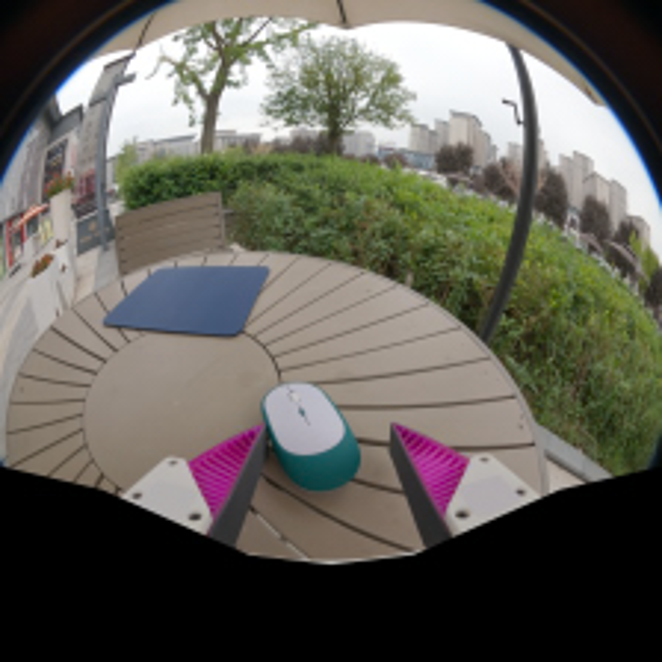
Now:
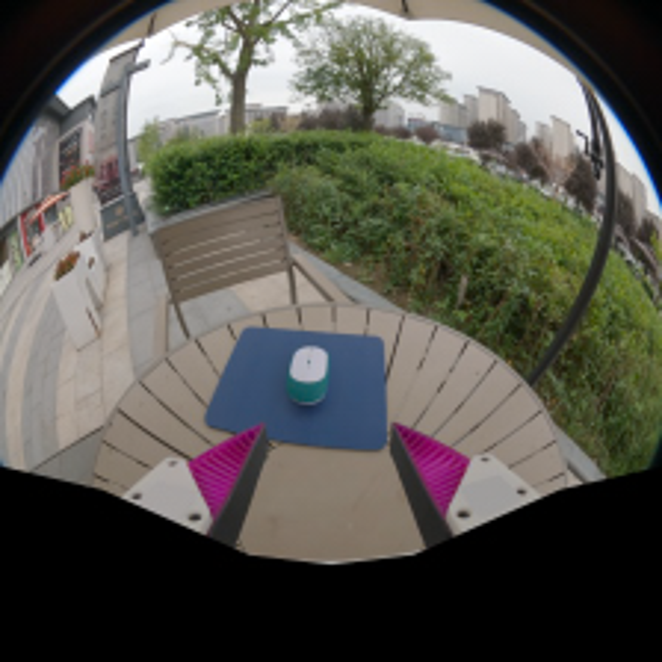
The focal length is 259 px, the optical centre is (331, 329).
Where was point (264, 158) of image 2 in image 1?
[227, 177]
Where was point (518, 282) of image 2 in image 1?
[462, 268]
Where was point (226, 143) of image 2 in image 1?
[193, 161]
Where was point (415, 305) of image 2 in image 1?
hidden
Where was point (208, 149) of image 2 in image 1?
[176, 166]
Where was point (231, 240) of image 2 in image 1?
[175, 228]
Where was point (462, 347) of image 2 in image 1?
[356, 275]
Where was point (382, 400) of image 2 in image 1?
[251, 302]
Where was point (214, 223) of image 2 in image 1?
[162, 213]
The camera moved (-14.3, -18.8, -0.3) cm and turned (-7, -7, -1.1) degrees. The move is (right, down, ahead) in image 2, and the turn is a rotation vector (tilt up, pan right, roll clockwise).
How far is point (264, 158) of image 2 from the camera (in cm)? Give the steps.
Match in image 1: (227, 177)
Lens distortion: too large to triangulate
Depth by eye ≈ 264.3 cm
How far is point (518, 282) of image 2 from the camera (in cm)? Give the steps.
Match in image 1: (462, 268)
Lens distortion: too large to triangulate
Depth by eye ≈ 109.1 cm
